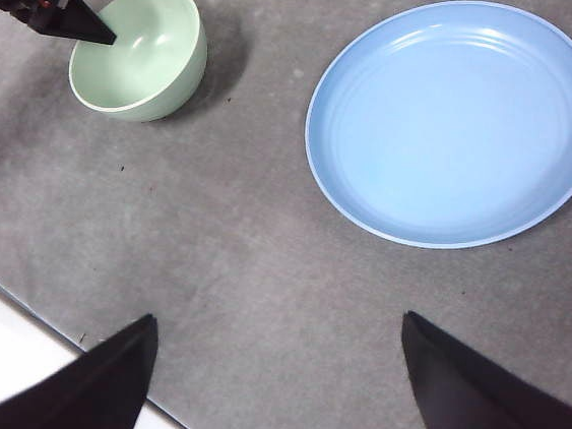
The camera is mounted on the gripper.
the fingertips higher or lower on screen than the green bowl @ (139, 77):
Lower
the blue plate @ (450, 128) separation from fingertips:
0.275 m
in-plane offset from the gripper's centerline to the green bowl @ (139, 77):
Left by 0.140 m / up by 0.037 m
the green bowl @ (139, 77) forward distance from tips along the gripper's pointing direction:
0.376 m
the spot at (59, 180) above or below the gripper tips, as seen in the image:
Above
